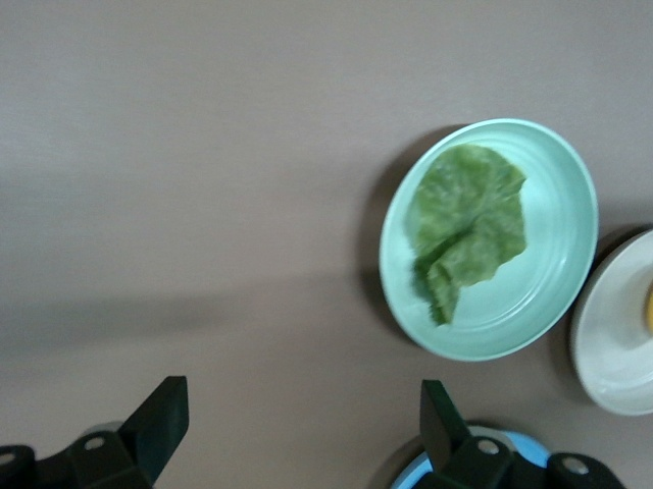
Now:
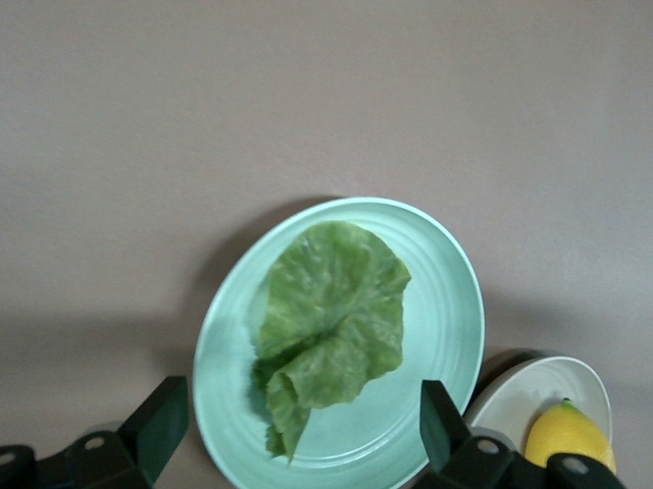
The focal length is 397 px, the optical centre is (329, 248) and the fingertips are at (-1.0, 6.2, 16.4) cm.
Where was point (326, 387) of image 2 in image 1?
[470, 270]
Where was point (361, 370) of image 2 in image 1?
[494, 256]
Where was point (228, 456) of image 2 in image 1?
[412, 327]
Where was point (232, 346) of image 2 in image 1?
[398, 251]
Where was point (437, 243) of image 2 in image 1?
[546, 146]
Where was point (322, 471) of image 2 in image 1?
[475, 333]
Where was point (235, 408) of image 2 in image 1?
[407, 294]
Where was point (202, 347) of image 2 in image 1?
[384, 253]
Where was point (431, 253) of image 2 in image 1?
[541, 155]
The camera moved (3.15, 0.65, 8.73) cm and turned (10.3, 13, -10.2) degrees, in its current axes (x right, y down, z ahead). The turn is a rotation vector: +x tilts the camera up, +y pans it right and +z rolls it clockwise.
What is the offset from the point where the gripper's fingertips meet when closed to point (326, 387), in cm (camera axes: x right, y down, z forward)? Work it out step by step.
In image 1: (470, 270)
Lens distortion: small
With the camera's turn undone = (470, 270) rotated by (-10.3, -13, 10.2) degrees = (365, 357)
Disparity in x = 365 - 326 = 39 px
Pixels from centre = 365 - 329 = 36 px
Depth = (focal length * move right - pixels from centre * move ahead) / disparity = (397 * 3.15 - 36 * 8.73) / 39 = (1250.55 - 314.28) / 39 = 936.27 / 39 = 24.0 cm
Right of the camera = (x - centre x) * depth / focal length = (326 - 329) * 24.0 / 397 = -0.2 cm
Down from the camera = (y - centre y) * depth / focal length = (387 - 248) * 24.0 / 397 = 8.4 cm
From the fingertips = (right, down, depth) - fingertips = (-0.2, 8.4, 24.0) - (-1.0, 6.2, 16.4) = (0.8, 2.2, 7.6) cm
Between the fingers? no
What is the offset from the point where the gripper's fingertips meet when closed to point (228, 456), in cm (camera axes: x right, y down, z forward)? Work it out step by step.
In image 1: (412, 327)
Lens distortion: small
With the camera's turn undone = (412, 327) rotated by (-10.3, -13, 10.2) degrees = (301, 409)
Disparity in x = 301 - 228 = 73 px
Pixels from centre = 301 - 329 = -28 px
Depth = (focal length * move right - pixels from centre * move ahead) / disparity = (397 * 3.15 - (-28) * 8.73) / 73 = (1250.55 - (-244.44)) / 73 = 1494.99 / 73 = 20.5 cm
Right of the camera ≈ -5.3 cm
Down from the camera ≈ 10.9 cm
From the fingertips = (right, down, depth) - fingertips = (-5.3, 10.9, 20.5) - (-1.0, 6.2, 16.4) = (-4.3, 4.7, 4.1) cm
Between the fingers? no
